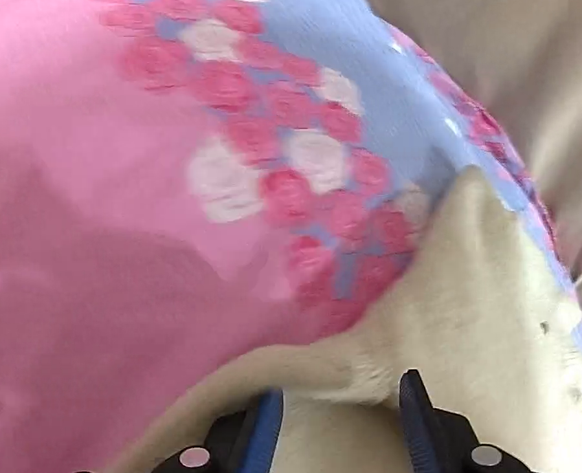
how far past the point at column 331, row 195 is the point at column 320, row 85, depth-wise
3.0 centimetres
Determine the distance from the point at column 331, row 195 to the point at column 364, row 270.
3.7 centimetres
How much deeper does the point at column 516, row 83 sit in the image than the point at column 364, row 270?
15.2 centimetres
Calculate the distance from the point at column 116, row 307 to the point at column 412, row 10.
37.3 centimetres
